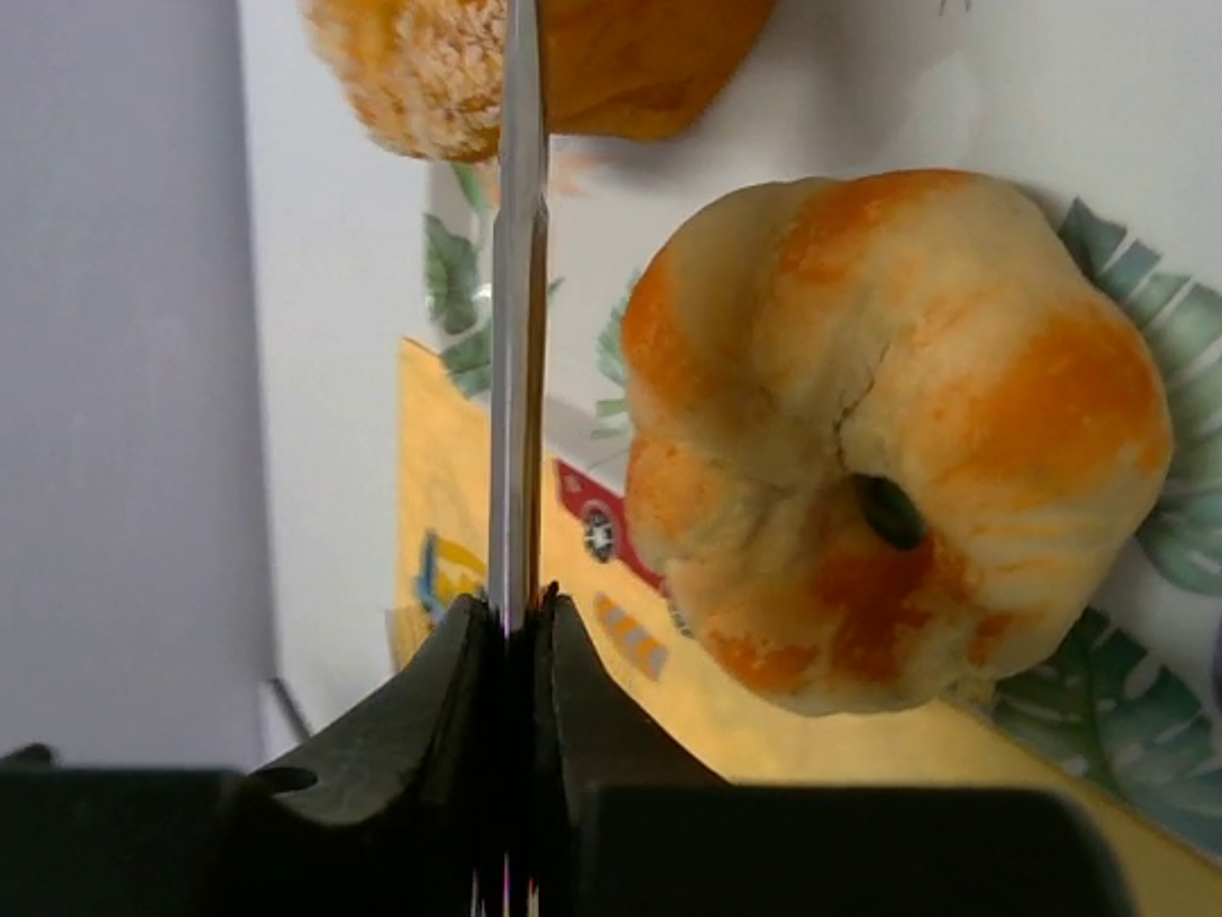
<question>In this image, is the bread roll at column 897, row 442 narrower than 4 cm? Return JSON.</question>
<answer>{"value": false}</answer>
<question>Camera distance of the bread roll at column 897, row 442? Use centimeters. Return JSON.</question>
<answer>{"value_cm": 15.3}</answer>
